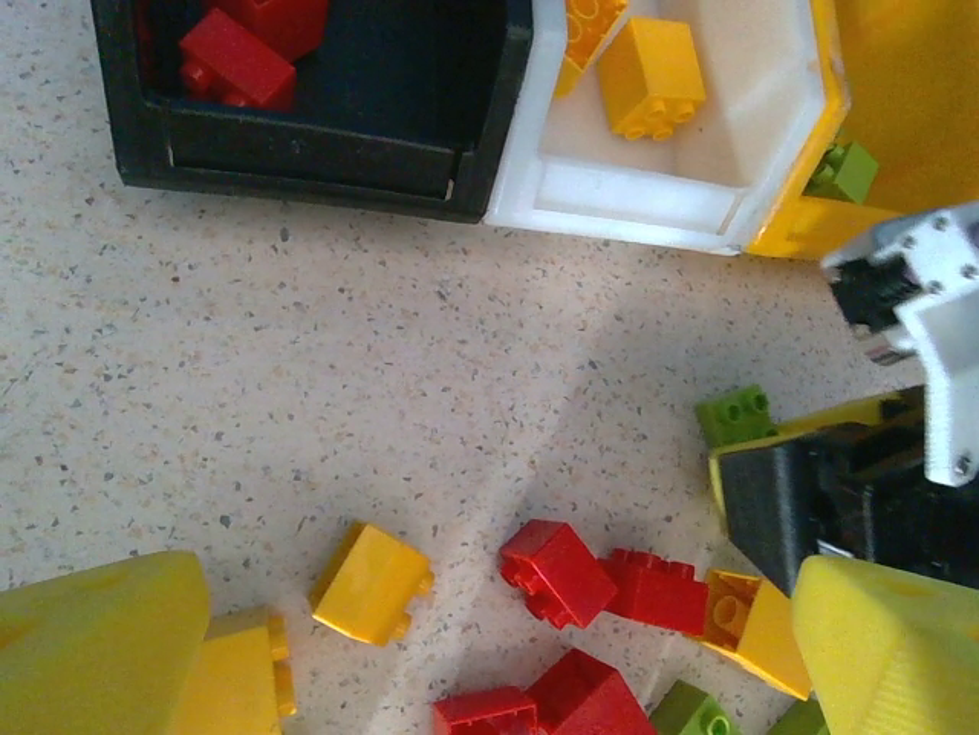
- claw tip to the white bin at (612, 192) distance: 18 centimetres.
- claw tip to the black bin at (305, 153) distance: 16 centimetres.
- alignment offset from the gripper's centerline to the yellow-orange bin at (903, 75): Right: 21 centimetres and up: 7 centimetres.
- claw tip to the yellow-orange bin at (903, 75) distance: 36 centimetres.
